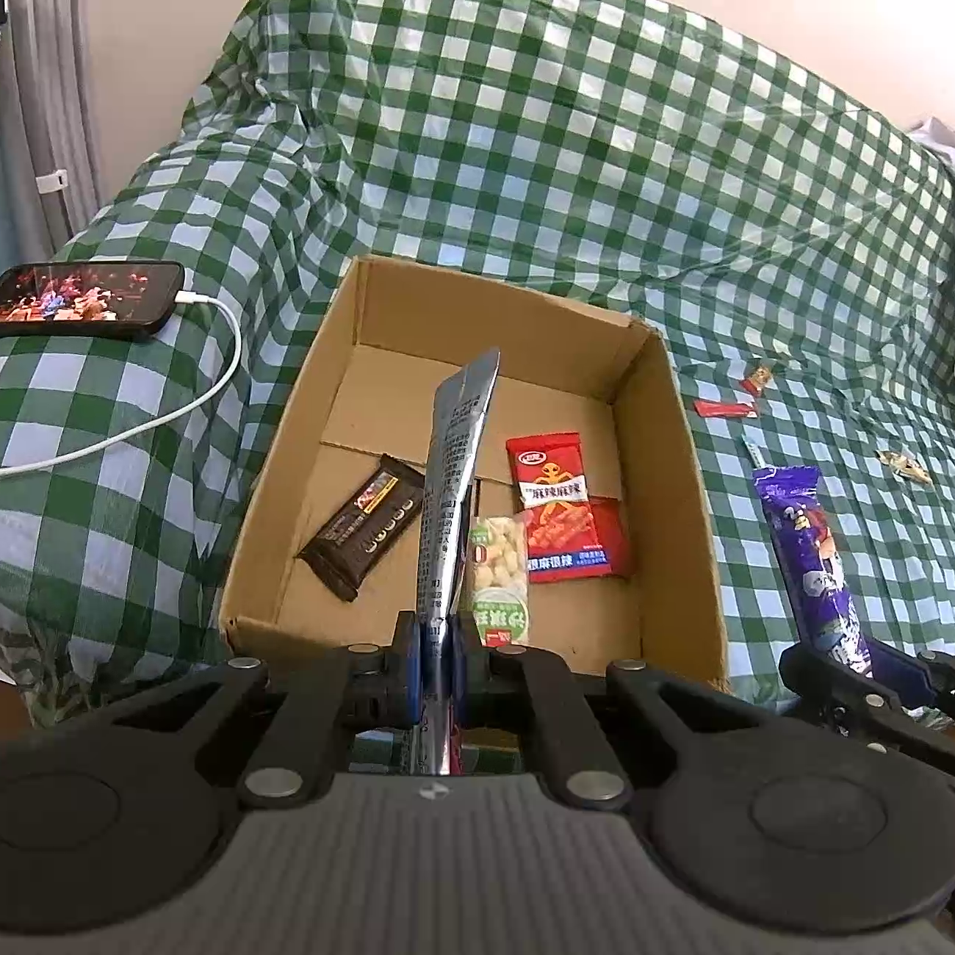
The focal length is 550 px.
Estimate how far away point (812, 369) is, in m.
0.679
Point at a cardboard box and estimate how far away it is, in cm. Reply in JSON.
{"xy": [700, 515], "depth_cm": 33.4}
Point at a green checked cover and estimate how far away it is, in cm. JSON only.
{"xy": [601, 170], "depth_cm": 60.6}
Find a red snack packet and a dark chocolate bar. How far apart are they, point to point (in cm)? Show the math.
Red snack packet: pixel (564, 507), depth ≈ 41.7 cm
Dark chocolate bar: pixel (366, 526), depth ≈ 38.0 cm
Offset across the image ≈ 14.9 cm
Depth offset = 41.7 − 38.0 = 3.7 cm
Straight-line distance = √(offset across the image² + depth offset²) = √(14.9² + 3.7²) = 15.4 cm
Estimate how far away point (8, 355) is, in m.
0.264
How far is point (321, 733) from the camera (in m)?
0.070
